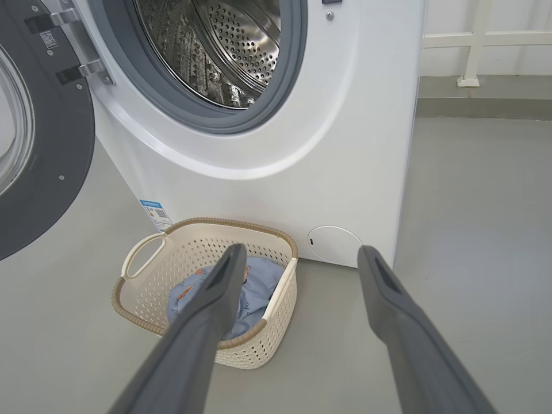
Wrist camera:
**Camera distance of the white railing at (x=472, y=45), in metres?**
0.894 metres

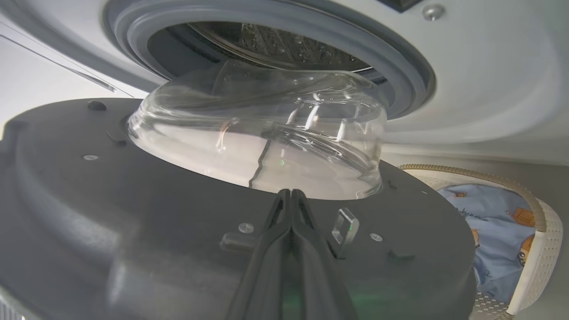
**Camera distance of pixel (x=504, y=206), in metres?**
0.335 metres

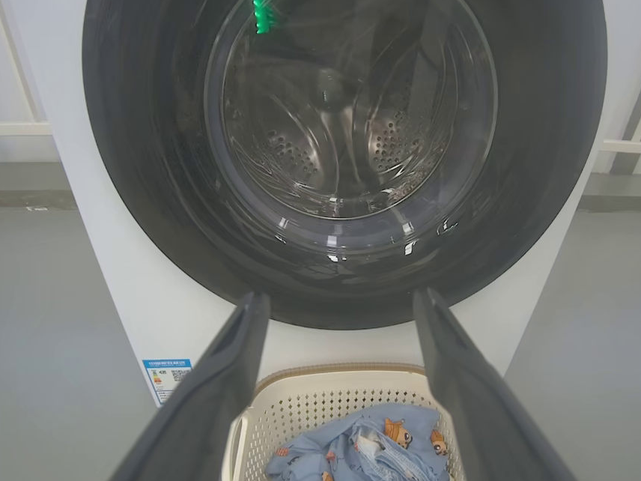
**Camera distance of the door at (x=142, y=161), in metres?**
0.364 metres

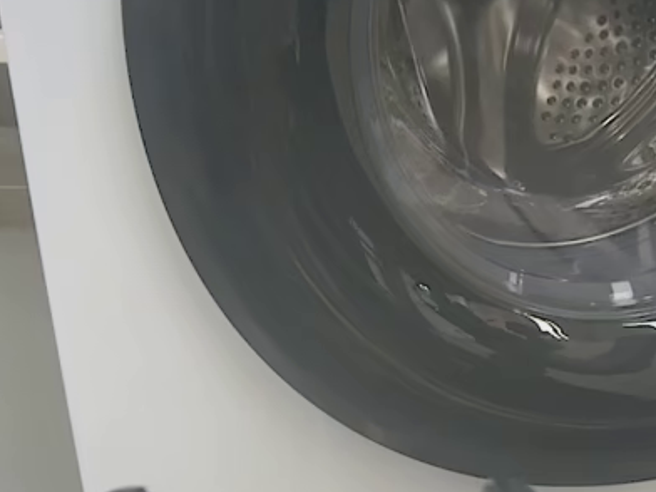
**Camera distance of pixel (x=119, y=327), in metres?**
0.436 metres

